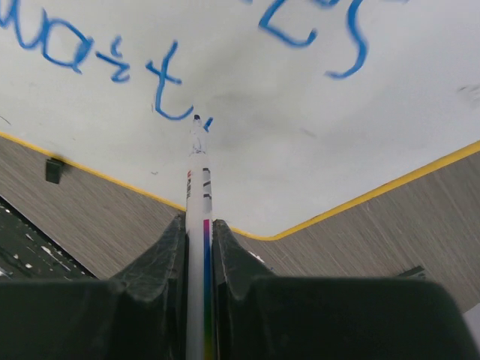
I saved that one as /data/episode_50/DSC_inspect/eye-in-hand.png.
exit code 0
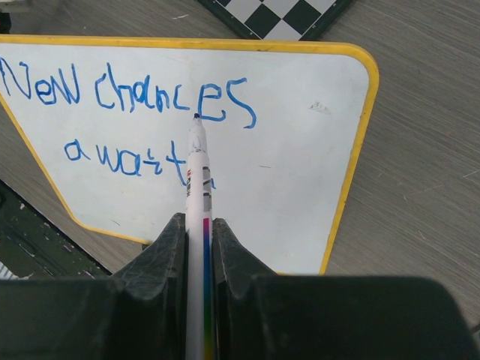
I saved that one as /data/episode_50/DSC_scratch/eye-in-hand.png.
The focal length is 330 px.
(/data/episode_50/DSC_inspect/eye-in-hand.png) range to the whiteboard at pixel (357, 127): 177 mm
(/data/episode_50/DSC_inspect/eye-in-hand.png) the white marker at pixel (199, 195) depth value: 124 mm
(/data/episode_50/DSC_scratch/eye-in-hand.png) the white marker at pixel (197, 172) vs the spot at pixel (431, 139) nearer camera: the white marker at pixel (197, 172)
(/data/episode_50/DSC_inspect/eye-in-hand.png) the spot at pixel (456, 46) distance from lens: 131 mm
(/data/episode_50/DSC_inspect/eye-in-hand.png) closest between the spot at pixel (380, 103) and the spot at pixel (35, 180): the spot at pixel (380, 103)
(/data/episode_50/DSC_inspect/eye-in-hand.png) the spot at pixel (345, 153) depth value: 196 mm
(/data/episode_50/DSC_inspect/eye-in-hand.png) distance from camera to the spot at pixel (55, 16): 153 mm
